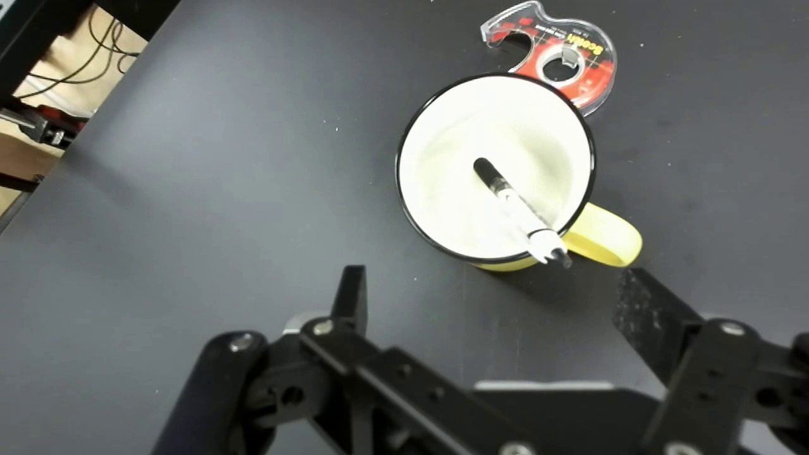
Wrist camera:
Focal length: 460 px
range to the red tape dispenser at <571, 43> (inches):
11.7
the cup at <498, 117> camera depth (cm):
23.3
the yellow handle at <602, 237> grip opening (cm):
2.4
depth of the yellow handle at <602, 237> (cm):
21.5
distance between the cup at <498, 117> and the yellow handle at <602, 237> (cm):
7.7
